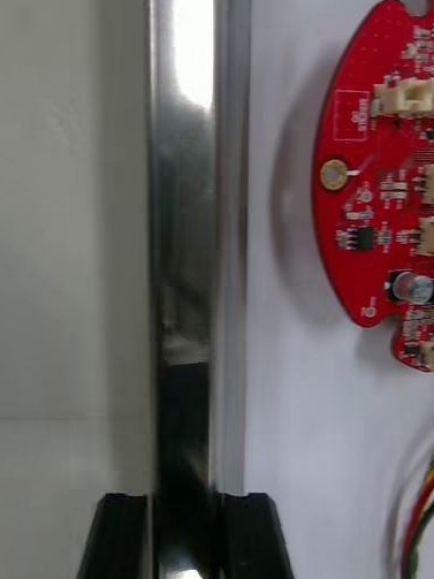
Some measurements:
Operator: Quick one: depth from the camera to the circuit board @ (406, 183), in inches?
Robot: About 3.8 in
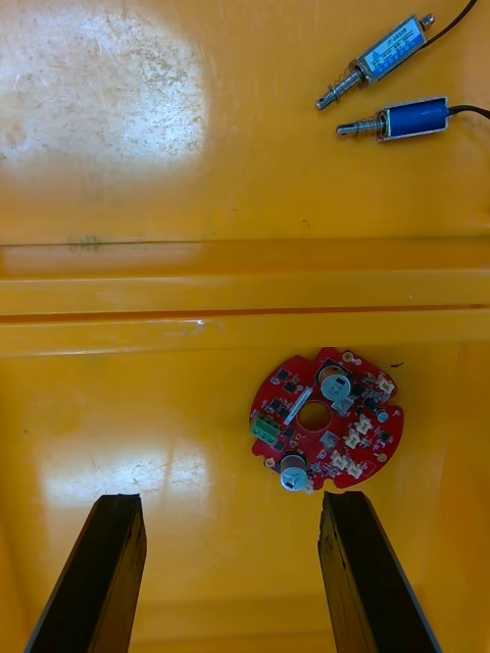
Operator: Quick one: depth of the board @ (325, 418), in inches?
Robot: About 9.8 in
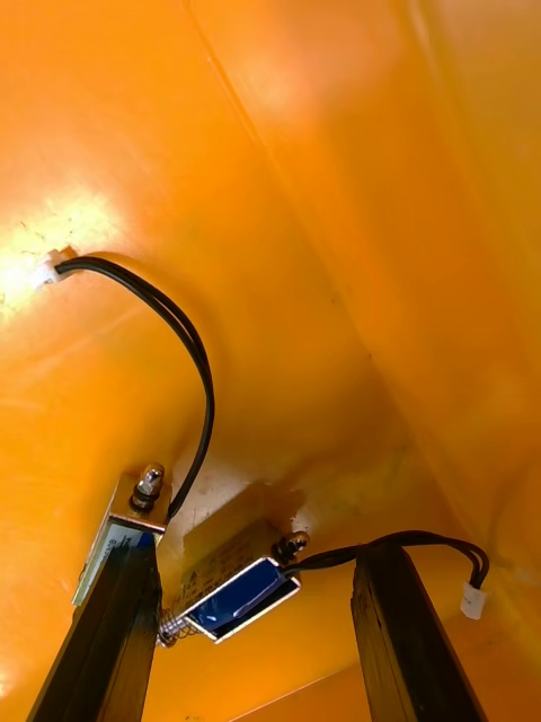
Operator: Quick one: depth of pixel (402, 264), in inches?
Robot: About 4.0 in
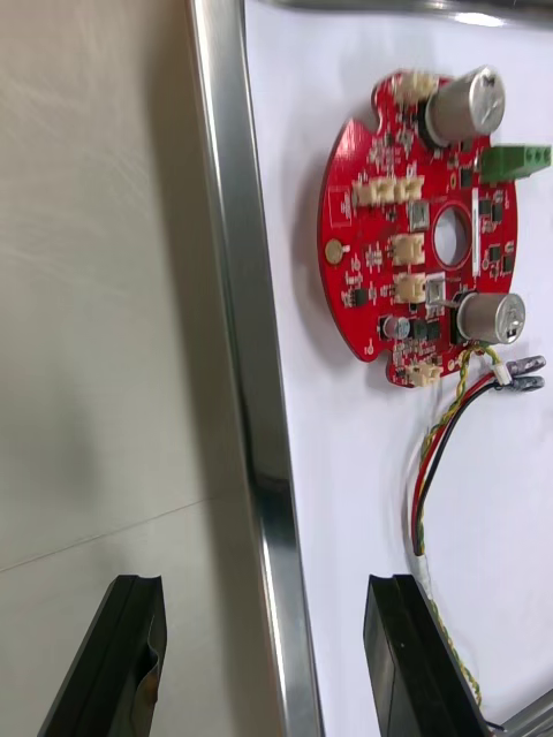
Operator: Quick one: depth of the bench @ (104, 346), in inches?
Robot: About 4.6 in
